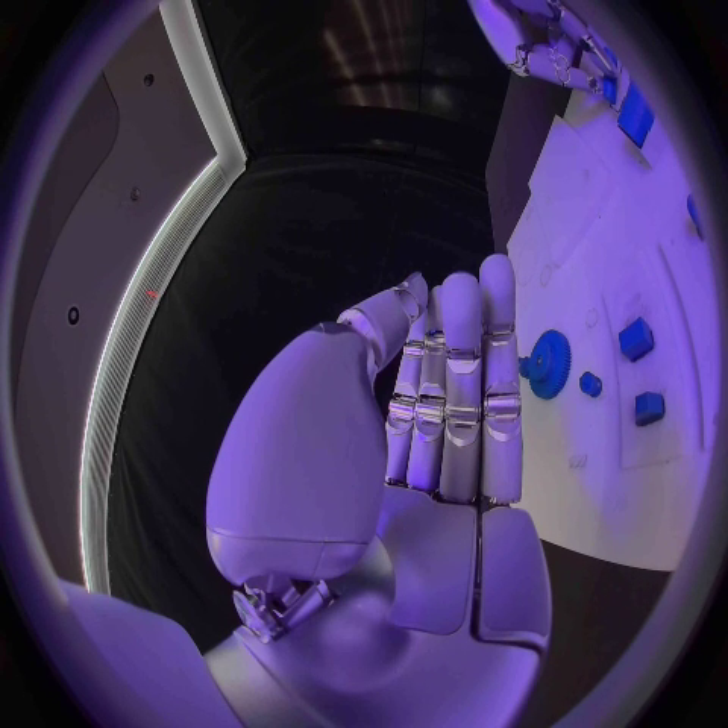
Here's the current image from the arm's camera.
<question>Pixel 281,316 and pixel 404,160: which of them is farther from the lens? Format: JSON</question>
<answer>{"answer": "pixel 404,160"}</answer>
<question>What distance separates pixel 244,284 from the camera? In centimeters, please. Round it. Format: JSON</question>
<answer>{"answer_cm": 72}</answer>
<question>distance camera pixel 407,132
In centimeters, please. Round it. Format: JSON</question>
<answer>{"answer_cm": 85}</answer>
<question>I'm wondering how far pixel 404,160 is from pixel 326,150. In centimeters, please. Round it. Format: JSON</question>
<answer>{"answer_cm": 47}</answer>
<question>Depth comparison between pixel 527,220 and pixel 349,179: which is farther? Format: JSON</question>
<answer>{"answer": "pixel 349,179"}</answer>
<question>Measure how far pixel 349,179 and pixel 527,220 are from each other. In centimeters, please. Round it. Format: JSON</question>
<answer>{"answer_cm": 88}</answer>
